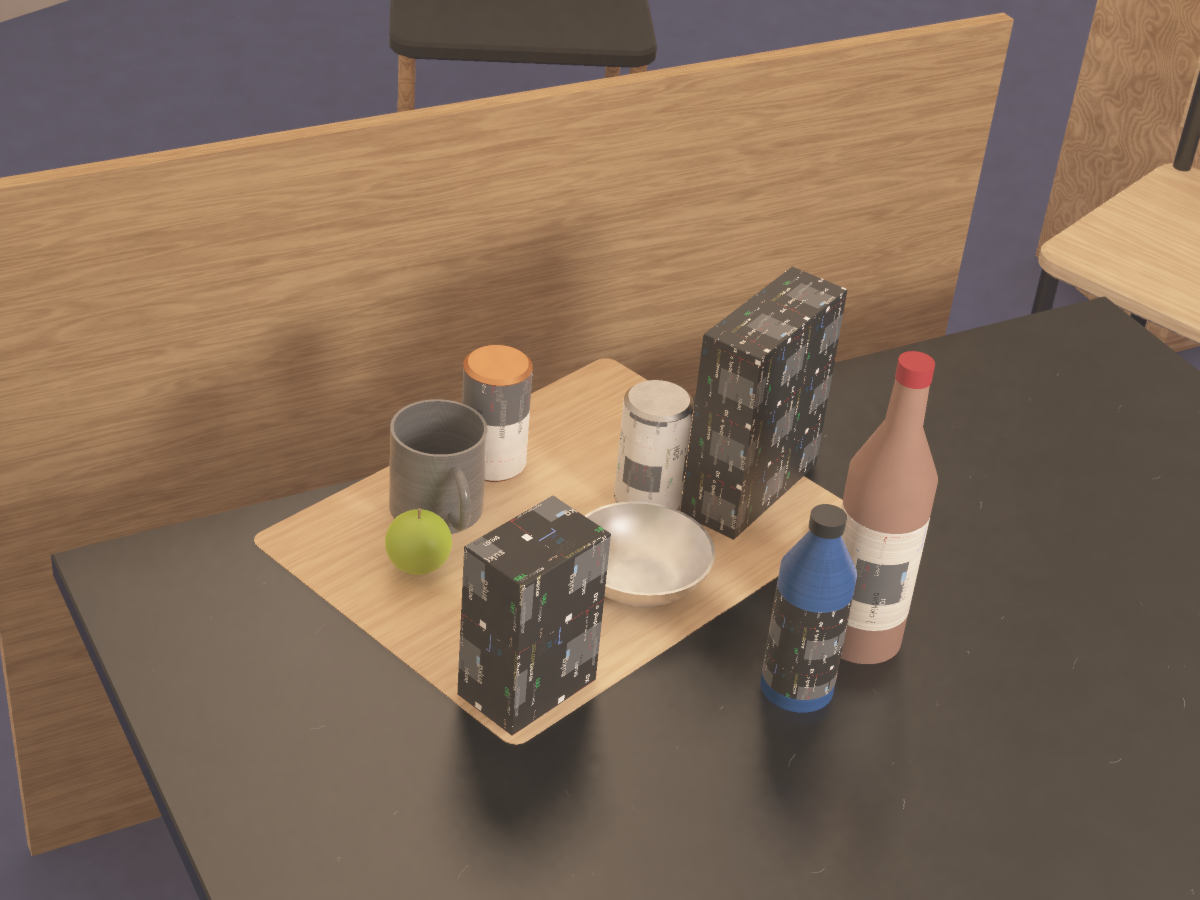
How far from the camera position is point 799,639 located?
5.463 feet

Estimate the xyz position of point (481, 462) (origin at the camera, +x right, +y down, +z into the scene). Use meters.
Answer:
(-0.110, 0.012, 1.848)

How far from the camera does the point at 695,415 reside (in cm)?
184.6

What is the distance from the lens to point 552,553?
1.598m

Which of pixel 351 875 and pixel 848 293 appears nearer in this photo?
pixel 351 875

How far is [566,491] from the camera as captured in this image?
1.934m

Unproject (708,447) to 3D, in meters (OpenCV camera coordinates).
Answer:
(0.101, -0.002, 1.856)

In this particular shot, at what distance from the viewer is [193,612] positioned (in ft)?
5.758

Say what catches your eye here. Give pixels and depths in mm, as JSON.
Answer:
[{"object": "bowl", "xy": [653, 553], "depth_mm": 1858}]

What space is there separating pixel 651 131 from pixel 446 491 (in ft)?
1.875

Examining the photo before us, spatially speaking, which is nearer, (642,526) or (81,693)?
(642,526)

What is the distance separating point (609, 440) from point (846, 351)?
0.644 m

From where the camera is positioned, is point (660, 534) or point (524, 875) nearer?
point (524, 875)

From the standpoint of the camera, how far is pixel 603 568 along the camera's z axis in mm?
1643

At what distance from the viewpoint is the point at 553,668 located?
5.443 feet

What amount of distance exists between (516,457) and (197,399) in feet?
1.319

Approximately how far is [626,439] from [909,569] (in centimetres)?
30.8

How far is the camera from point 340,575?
1.808 meters
